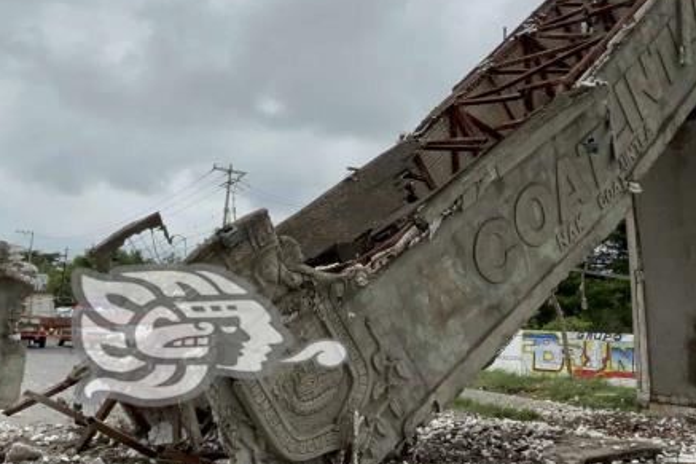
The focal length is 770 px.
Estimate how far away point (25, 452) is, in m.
7.129
